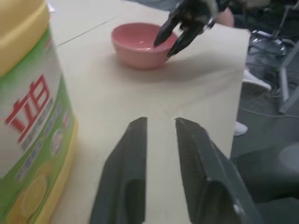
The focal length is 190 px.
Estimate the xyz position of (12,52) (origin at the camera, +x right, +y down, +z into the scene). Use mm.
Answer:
(-75, -33, 100)

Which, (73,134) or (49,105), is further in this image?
(73,134)

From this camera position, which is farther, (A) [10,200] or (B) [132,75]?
(B) [132,75]

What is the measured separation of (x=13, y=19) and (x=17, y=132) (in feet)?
0.213

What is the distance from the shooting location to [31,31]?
4.42 inches

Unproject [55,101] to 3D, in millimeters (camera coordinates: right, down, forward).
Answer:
(-78, -9, 154)

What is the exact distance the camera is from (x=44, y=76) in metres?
0.134

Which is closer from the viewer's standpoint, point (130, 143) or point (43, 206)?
point (130, 143)

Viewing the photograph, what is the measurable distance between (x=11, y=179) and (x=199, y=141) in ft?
0.385

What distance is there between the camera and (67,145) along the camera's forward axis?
0.617ft

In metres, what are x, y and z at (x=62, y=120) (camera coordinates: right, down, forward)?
(-0.080, 0.008, 0.171)

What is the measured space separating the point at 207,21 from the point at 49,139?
31.4 cm

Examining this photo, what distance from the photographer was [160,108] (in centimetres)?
30.8

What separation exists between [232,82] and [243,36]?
27.9cm

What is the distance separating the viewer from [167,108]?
0.310m

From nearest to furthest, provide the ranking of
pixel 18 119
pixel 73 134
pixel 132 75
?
pixel 18 119 < pixel 73 134 < pixel 132 75

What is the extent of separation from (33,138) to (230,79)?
373 mm

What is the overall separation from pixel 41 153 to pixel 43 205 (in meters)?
0.046

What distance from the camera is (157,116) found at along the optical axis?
0.294 m

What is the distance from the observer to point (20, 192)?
0.402 feet

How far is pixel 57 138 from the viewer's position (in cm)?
16.5

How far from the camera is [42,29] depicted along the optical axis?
0.123 m

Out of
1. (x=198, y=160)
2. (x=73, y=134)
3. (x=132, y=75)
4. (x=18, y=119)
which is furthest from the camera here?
(x=132, y=75)
